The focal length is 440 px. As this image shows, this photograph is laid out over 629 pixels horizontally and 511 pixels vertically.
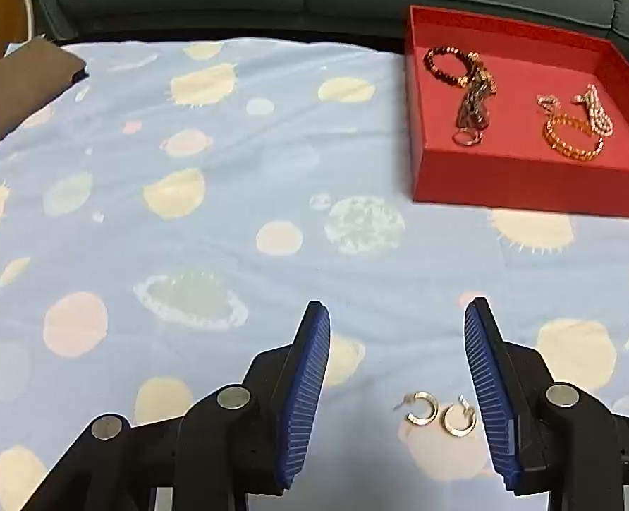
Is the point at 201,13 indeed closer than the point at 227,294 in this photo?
No

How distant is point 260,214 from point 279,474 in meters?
0.227

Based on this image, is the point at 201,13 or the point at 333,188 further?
the point at 201,13

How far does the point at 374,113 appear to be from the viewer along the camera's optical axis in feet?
1.143

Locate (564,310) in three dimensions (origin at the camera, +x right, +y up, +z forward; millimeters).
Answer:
(149, -37, 233)

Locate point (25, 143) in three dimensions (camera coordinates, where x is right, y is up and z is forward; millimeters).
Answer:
(-284, 94, 343)

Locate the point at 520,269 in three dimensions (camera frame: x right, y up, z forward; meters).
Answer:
(0.128, -0.011, 0.253)

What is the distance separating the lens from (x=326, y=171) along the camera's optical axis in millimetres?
309

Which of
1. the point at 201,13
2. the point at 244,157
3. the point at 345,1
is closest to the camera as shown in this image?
the point at 244,157

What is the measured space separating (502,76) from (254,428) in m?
0.429

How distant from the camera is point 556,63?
403 mm

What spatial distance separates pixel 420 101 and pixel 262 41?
0.746 ft

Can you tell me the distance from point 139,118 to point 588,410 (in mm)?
384

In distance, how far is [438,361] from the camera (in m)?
0.222

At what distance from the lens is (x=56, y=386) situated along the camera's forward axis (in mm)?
214

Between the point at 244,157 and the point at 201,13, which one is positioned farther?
the point at 201,13

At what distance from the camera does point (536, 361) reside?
8.7 centimetres

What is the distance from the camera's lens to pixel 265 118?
34.7 cm

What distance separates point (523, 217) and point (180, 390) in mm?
244

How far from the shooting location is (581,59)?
1.282 ft

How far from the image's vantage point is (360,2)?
2.632 feet

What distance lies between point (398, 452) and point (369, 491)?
0.025 metres

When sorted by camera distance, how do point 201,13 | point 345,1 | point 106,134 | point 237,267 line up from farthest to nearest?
1. point 201,13
2. point 345,1
3. point 106,134
4. point 237,267
